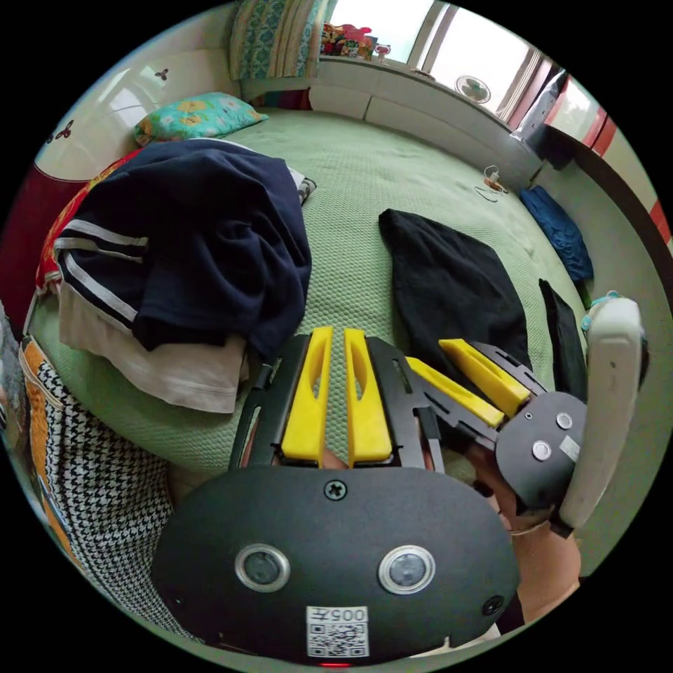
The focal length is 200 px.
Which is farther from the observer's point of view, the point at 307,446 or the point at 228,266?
the point at 228,266

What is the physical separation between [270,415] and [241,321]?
0.377 feet

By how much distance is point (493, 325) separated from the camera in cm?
25.6

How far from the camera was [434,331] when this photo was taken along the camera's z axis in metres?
0.244

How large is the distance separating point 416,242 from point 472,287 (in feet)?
0.404

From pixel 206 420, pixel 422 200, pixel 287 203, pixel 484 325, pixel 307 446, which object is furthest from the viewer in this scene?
pixel 422 200

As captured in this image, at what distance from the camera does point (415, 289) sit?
261 mm

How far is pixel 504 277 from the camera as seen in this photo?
1.019 feet

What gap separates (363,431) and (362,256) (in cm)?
25.9

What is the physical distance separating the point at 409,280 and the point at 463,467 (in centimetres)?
27.2

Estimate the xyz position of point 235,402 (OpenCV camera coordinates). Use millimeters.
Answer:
(-114, 68, 197)

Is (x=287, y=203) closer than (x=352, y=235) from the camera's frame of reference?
Yes

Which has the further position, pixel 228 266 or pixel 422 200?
pixel 422 200

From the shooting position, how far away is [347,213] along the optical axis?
296 mm

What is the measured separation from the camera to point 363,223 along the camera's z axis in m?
0.296

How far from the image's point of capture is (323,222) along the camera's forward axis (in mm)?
280

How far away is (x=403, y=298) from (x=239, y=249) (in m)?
0.202

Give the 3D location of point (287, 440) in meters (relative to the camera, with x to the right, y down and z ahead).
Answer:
(-0.018, 0.036, 0.065)

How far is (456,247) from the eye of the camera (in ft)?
1.024

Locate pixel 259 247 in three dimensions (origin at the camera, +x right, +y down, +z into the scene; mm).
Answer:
(-73, -88, 164)

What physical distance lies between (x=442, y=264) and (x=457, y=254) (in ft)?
0.212

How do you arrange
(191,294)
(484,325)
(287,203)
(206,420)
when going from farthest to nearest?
(484,325) → (287,203) → (206,420) → (191,294)

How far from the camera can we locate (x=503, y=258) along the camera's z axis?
356 mm
